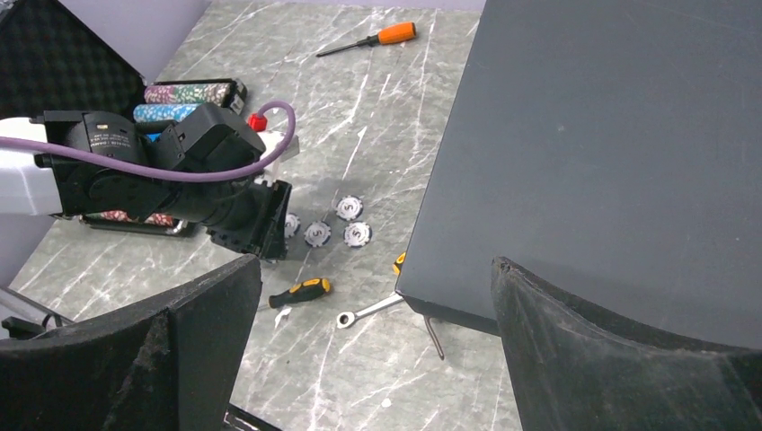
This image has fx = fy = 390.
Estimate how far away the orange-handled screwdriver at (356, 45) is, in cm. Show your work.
Actual size ≈ 18.4 cm
Edge pixels: (318, 57), (415, 28)
Apparent size = √((415 - 318)² + (57 - 28)²) = 101 px
Distance from the camera = focal length · actual size / apparent size = 390 · 18.4 / 101 = 71.0 cm
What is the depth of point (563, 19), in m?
0.22
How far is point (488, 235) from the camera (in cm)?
17.5
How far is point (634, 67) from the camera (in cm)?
19.3
